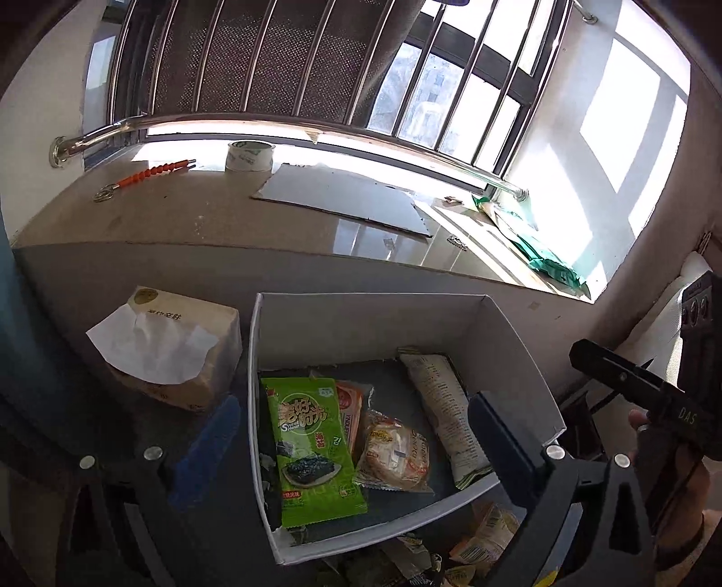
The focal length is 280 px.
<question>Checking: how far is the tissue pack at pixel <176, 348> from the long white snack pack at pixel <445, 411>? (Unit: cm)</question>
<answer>28.7cm.</answer>
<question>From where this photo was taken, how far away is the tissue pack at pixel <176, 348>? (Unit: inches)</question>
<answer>8.0in.</answer>
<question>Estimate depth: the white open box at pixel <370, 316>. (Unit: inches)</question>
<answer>11.5in.</answer>
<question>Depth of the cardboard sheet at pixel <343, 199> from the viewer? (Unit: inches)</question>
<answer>16.9in.</answer>
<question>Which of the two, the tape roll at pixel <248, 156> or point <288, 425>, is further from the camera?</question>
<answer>The tape roll at pixel <248, 156>.</answer>
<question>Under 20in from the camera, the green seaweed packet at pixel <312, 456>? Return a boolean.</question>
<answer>True</answer>
